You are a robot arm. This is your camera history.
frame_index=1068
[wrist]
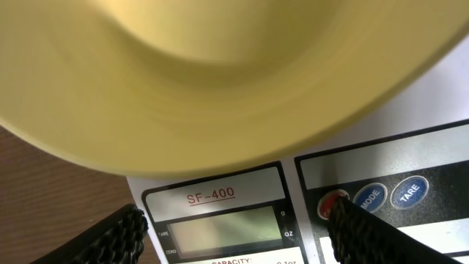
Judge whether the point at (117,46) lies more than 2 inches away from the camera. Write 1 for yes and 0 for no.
1

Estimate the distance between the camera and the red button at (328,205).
3.9 inches

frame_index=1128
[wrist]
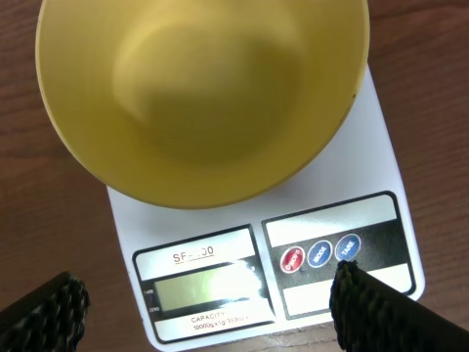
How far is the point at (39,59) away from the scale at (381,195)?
6.5 inches

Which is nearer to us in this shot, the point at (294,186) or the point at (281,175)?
The point at (281,175)

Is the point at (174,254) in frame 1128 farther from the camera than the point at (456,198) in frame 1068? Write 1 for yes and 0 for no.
1

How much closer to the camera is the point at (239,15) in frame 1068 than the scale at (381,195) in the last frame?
3.3 inches

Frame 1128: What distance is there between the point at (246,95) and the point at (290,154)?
2.0 inches

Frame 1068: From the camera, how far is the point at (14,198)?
6.2 inches

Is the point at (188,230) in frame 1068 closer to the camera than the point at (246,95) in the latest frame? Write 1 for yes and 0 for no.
1

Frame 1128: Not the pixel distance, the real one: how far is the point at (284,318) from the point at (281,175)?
4.0 inches

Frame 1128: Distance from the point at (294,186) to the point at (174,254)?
2.9 inches

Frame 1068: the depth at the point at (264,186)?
4.0 inches

